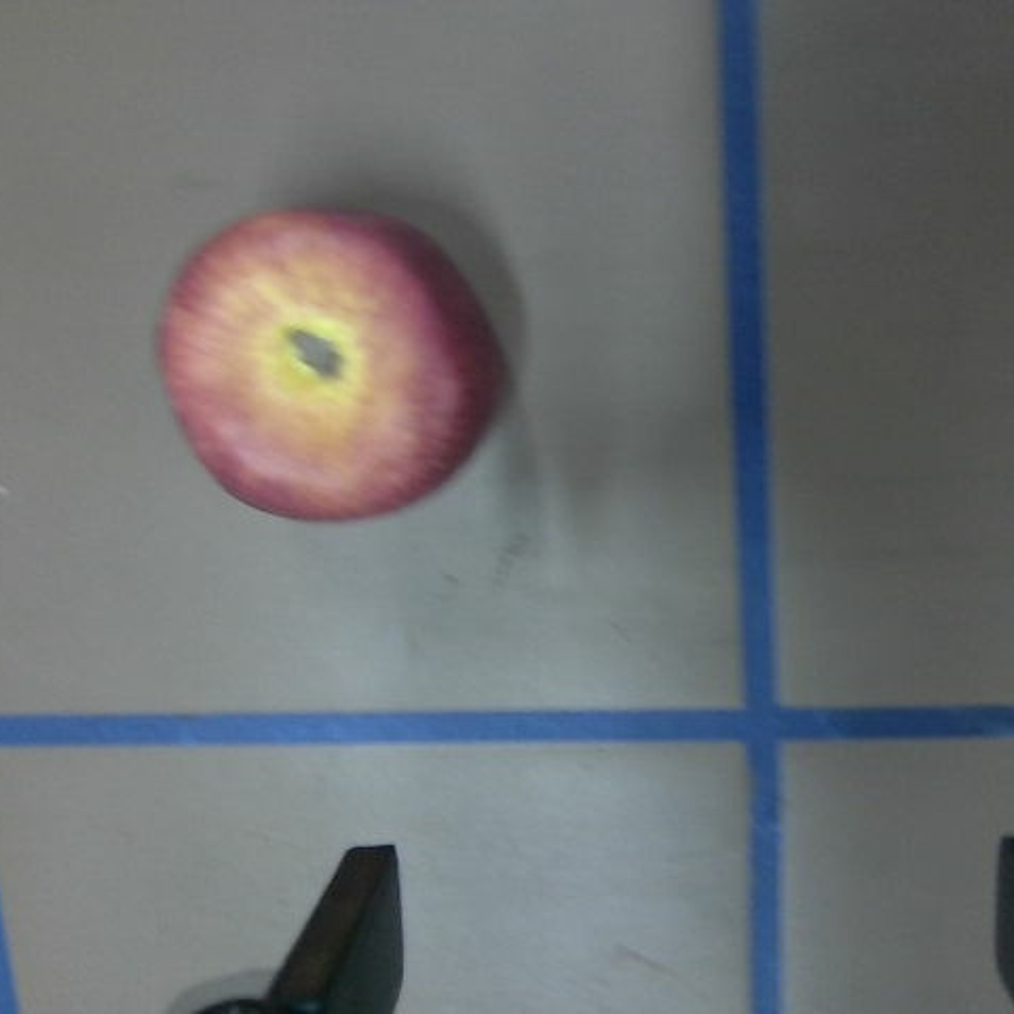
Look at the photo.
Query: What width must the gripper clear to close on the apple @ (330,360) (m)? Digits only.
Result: 0.07
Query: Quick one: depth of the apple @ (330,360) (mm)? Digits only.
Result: 206
